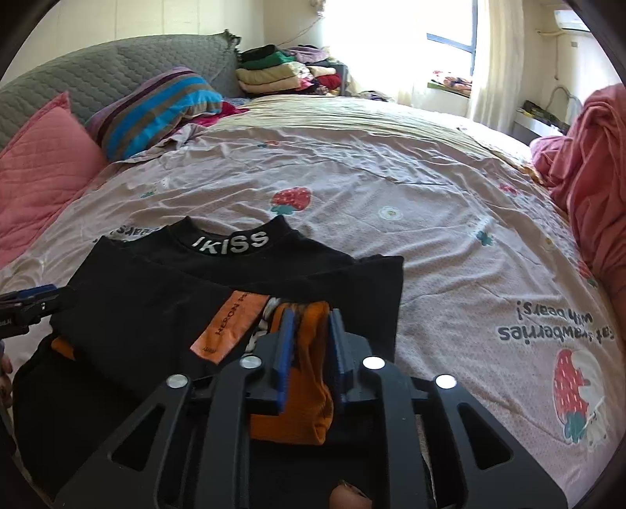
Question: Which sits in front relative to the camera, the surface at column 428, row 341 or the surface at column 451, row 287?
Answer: Going with the surface at column 428, row 341.

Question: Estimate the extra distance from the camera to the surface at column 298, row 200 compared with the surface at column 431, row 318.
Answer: Approximately 147 millimetres.

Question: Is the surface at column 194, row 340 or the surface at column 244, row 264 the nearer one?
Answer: It's the surface at column 194, row 340.

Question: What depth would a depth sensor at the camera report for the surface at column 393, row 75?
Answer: Looks like 1907 millimetres.

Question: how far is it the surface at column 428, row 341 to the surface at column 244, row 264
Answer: About 193 millimetres.

